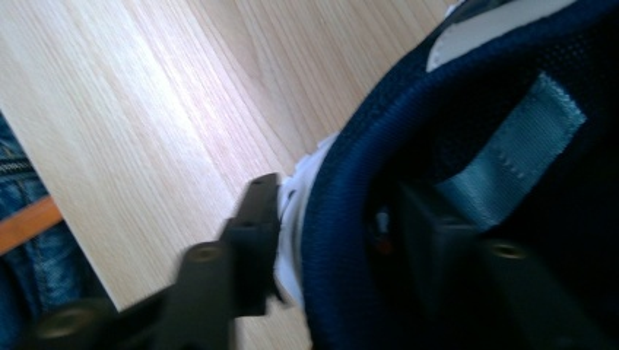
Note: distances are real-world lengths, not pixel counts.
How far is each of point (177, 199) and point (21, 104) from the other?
0.313 feet

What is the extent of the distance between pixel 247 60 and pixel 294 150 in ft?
0.160

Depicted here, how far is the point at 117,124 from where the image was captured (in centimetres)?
15.8

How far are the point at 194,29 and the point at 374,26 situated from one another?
8.5 centimetres

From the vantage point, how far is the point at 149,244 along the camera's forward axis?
15.9 cm

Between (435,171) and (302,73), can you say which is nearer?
(435,171)

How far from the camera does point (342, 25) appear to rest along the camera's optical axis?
5.76 inches

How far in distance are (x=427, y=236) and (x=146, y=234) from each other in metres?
0.140

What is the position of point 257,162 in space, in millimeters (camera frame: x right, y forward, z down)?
(-25, 153, -6)

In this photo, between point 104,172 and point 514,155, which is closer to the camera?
point 514,155

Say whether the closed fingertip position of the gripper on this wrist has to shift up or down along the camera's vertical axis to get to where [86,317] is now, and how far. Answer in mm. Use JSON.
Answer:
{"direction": "down", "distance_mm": 17}

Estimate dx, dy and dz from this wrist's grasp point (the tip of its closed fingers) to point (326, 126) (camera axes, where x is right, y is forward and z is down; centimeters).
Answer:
(-0.1, 3.6, -2.9)

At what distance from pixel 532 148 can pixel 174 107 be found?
0.146 meters

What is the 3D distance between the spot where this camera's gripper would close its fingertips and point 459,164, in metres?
0.043

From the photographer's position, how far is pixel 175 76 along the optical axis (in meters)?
0.154

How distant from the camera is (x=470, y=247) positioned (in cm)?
6.7

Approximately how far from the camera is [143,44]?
0.507ft

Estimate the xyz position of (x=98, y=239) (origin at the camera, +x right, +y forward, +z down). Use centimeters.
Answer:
(-10.7, 16.1, 3.3)

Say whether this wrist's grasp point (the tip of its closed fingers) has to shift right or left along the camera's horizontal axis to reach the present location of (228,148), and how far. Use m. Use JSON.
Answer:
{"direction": "left", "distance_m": 0.048}

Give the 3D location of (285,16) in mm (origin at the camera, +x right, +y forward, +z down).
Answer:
(-11, 149, -74)

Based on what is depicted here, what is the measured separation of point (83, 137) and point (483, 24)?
17.8 cm

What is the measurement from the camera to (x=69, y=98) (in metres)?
0.159

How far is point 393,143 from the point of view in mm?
62

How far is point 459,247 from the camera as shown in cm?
6.7

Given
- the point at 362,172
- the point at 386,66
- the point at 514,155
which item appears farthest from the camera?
the point at 386,66

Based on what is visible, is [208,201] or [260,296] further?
[208,201]

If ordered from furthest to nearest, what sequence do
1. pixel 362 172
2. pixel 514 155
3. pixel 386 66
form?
pixel 386 66, pixel 514 155, pixel 362 172
